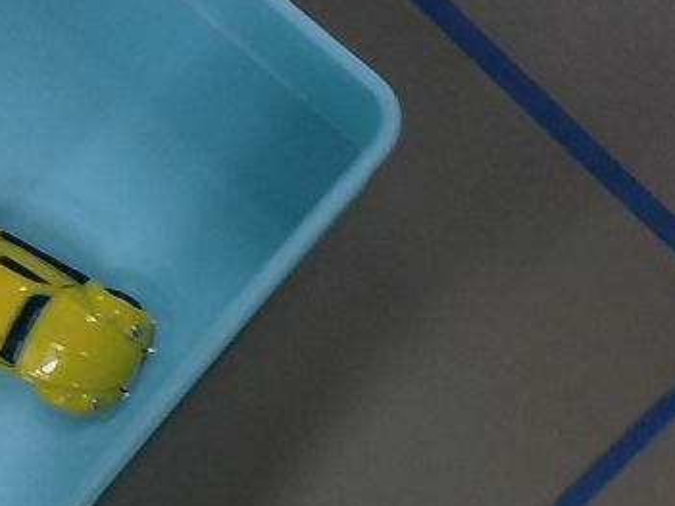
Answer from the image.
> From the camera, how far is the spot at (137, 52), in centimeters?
35.4
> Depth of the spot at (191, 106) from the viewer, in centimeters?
35.2
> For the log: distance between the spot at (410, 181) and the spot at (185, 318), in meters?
0.103
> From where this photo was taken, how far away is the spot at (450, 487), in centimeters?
34.7
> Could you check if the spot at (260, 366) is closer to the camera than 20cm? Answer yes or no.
No.
